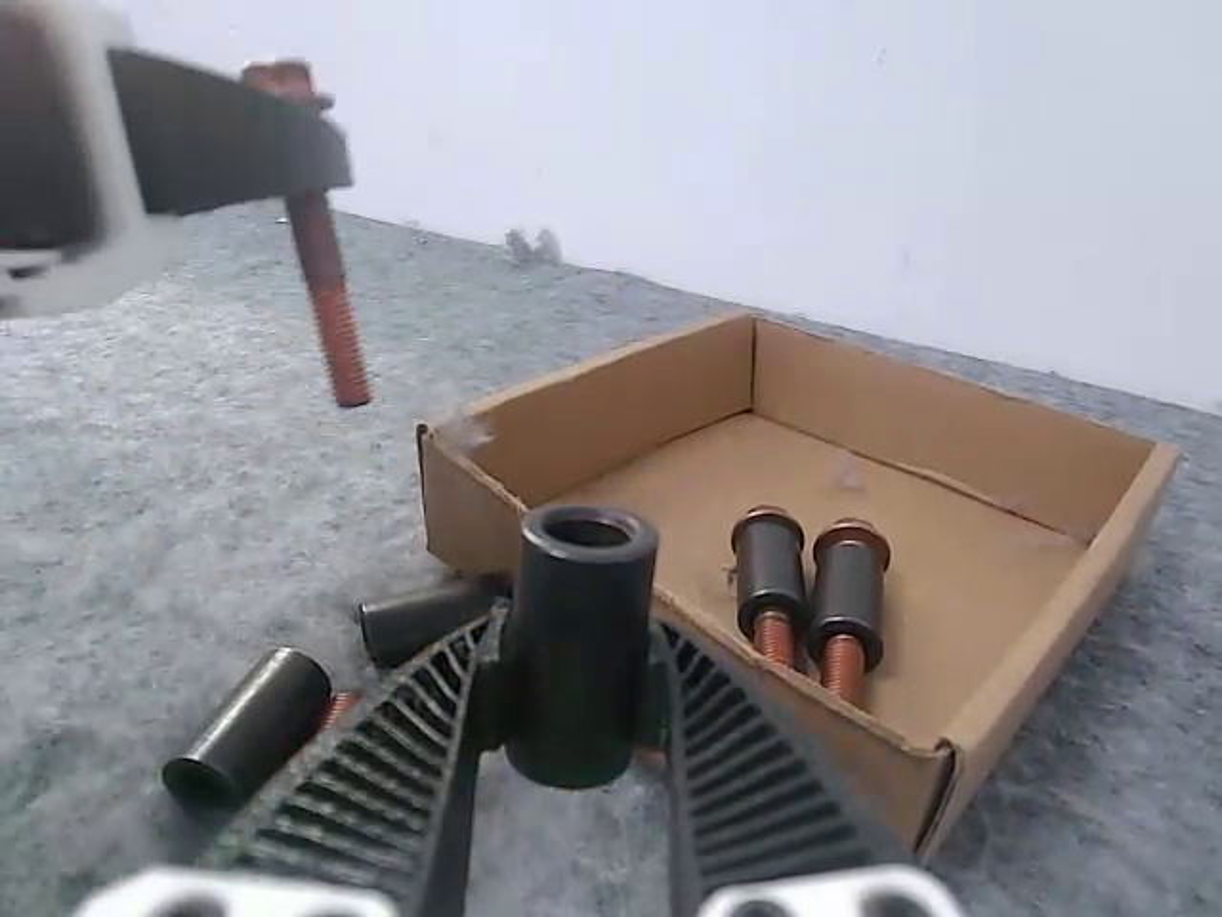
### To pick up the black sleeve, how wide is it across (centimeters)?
1.9

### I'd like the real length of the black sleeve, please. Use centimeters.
3.6

